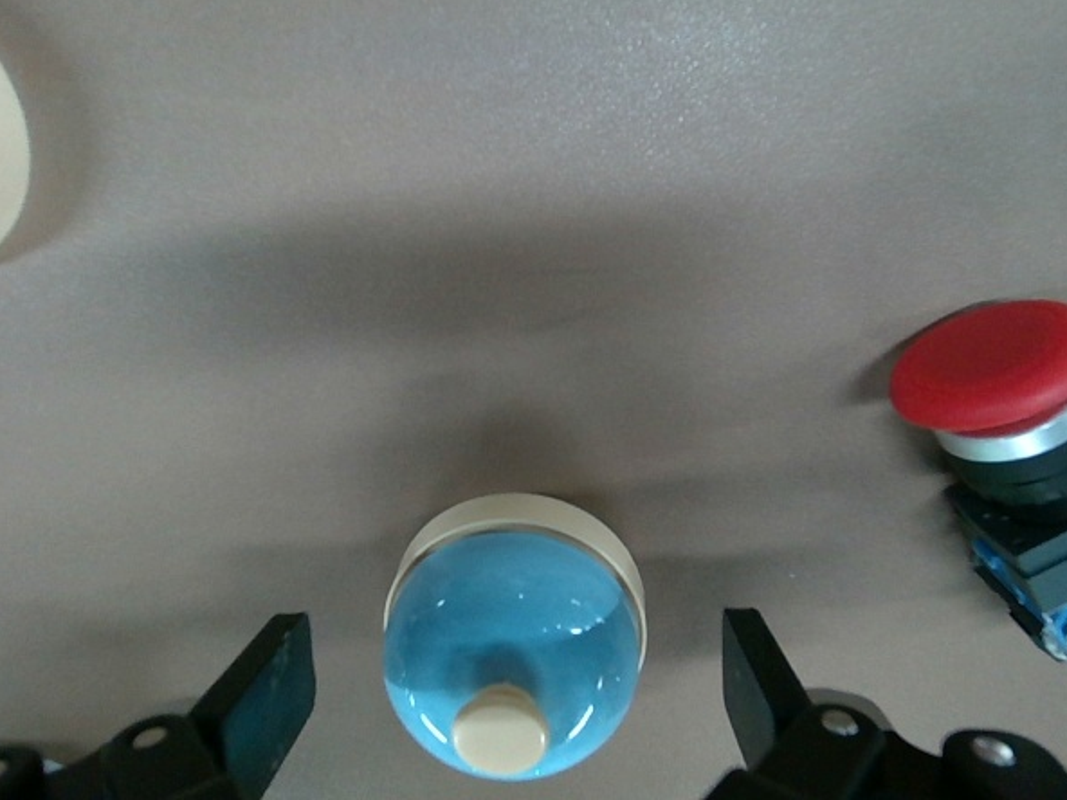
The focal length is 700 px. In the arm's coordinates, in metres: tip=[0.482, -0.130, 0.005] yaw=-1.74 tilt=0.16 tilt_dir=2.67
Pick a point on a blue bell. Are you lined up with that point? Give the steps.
Blue bell: pixel (516, 665)
Going straight down, the gripper lands at: (516, 624)
Gap right in the image ≈ 0.002 m
Gap up in the image ≈ 0.004 m
Image right, in the arm's axes = (cos(yaw), sin(yaw)) = (cos(-1.74), sin(-1.74)) = (-0.168, -0.986)
Image up, in the arm's axes = (-sin(yaw), cos(yaw)) = (0.986, -0.168)
Move = gap right · image right + gap up · image up = 0.002 · (-0.168, -0.986) + 0.004 · (0.986, -0.168) = (0.004, -0.003) m
Goal = tip + move = (0.482, -0.130) + (0.004, -0.003) = (0.486, -0.133) m
Length of the move = √(0.004² + (-0.003)²) = 0.005 m
Lined up (within 0.02 m)? 0.005 < 0.02, so yes
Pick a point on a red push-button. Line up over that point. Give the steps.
Red push-button: pixel (1017, 404)
Going straight down, the gripper lands at: (516, 624)
Gap right in the image ≈ 0.094 m
Gap up in the image ≈ 0.062 m
Image right, in the arm's axes = (cos(yaw), sin(yaw)) = (cos(-1.74), sin(-1.74)) = (-0.168, -0.986)
Image up, in the arm's axes = (-sin(yaw), cos(yaw)) = (0.986, -0.168)
Move = gap right · image right + gap up · image up = 0.094 · (-0.168, -0.986) + 0.062 · (0.986, -0.168) = (0.045, -0.103) m
Goal = tip + move = (0.482, -0.130) + (0.045, -0.103) = (0.527, -0.233) m
Length of the move = √(0.045² + (-0.103)²) = 0.112 m
Lined up to begin with (within 0.02 m)? 0.112 ≥ 0.02, so no
